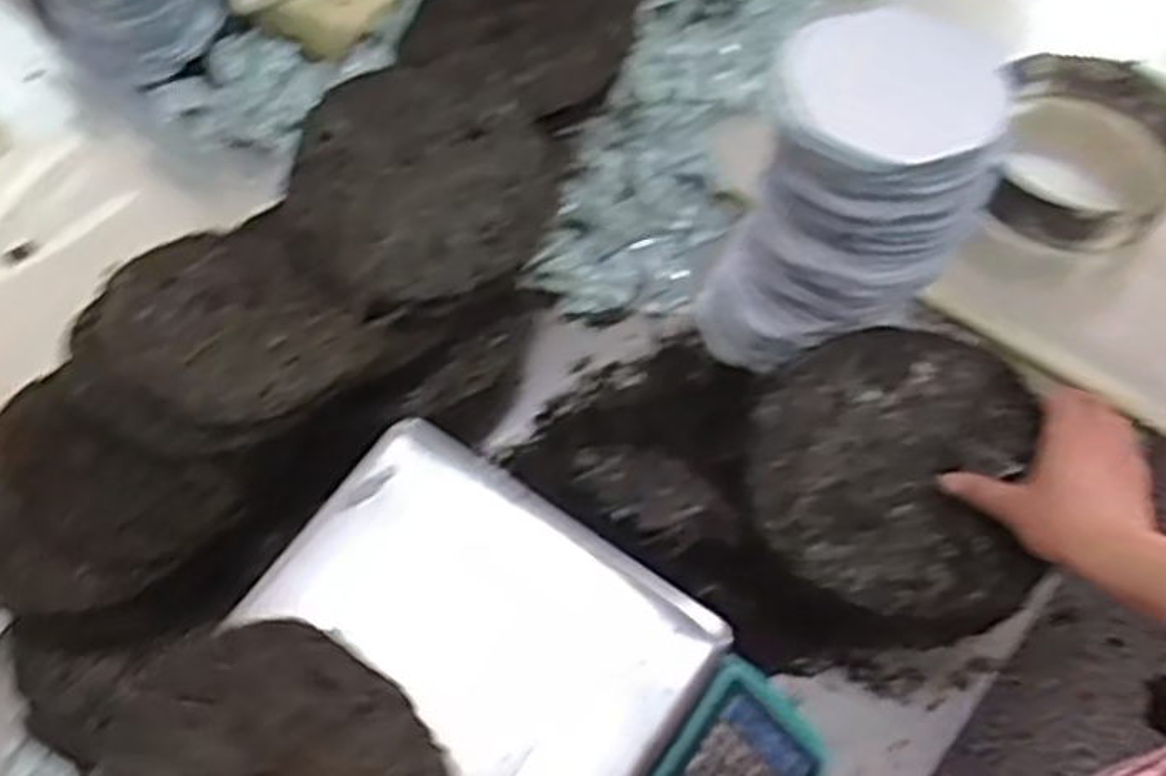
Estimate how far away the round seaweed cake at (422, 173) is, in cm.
77.2
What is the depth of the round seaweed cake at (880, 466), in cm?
67.8
